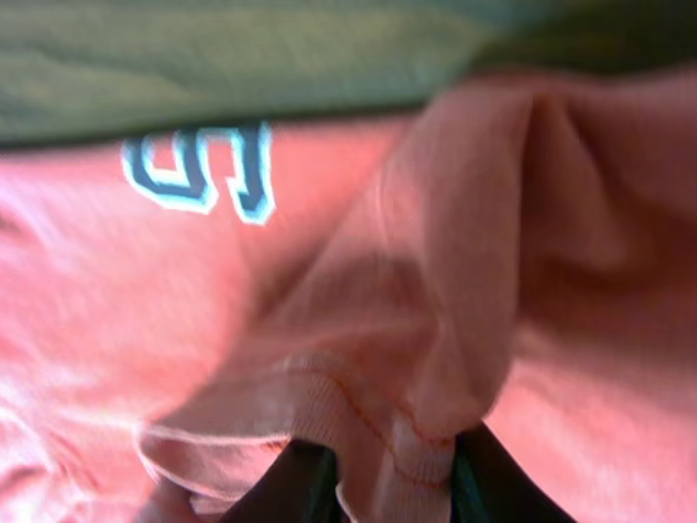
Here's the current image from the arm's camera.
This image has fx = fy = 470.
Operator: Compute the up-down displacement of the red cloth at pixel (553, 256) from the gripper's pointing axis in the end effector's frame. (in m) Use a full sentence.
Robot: In the tool frame, the up-or-down offset from the tool line to the red cloth at pixel (553, 256) is 0.029 meters up.
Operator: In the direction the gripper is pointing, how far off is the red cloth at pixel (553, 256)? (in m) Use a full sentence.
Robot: Moving straight along its axis, the tool tip reaches the level of the red cloth at pixel (553, 256) after 0.022 meters.
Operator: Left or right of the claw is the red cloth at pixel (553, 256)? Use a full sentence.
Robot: Relative to the gripper, the red cloth at pixel (553, 256) is on the right.
